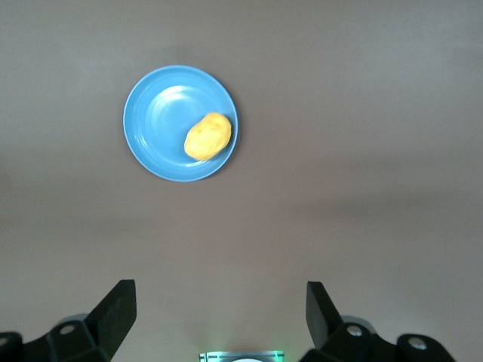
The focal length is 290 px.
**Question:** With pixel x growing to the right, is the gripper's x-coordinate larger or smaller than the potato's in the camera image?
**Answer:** Larger

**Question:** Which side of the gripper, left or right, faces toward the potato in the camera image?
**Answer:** Left

